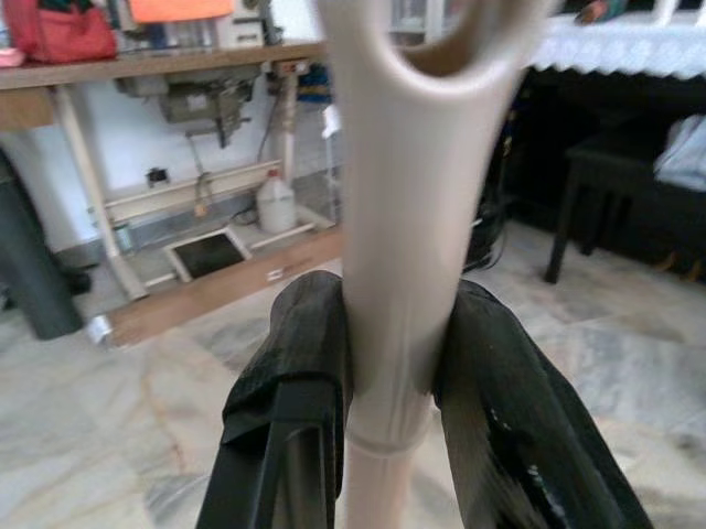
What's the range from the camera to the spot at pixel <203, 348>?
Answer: 115.0 cm.
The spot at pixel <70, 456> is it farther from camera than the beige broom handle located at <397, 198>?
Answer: Yes.
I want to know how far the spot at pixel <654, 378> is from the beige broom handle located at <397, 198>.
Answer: 119.7 cm.
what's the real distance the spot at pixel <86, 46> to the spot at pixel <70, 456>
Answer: 89.3 cm.
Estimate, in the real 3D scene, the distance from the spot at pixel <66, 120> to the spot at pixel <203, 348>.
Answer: 67.5 cm.
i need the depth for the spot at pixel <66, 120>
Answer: 114.6 cm.
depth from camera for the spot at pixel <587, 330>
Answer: 116.0 cm.
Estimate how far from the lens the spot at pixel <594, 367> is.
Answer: 104.5 cm.
